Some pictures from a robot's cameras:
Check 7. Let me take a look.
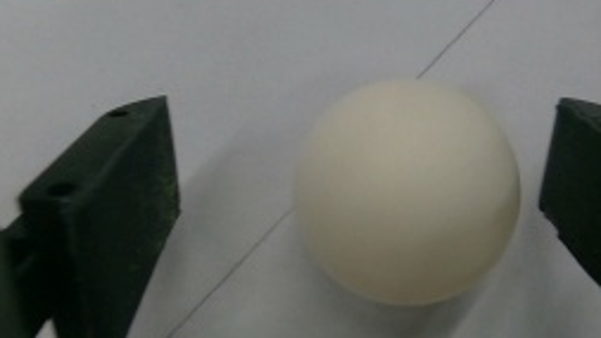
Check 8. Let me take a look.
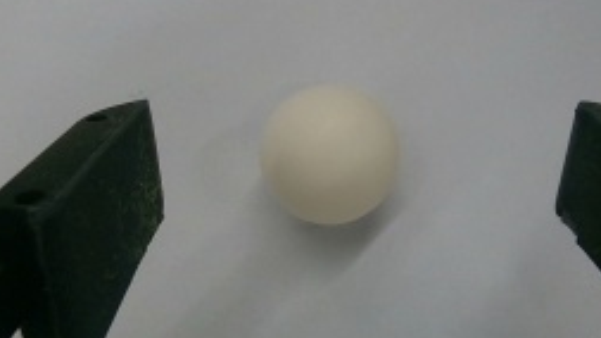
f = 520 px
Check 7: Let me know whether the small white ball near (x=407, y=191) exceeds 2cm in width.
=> Yes
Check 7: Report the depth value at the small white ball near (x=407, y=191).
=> 7.6cm
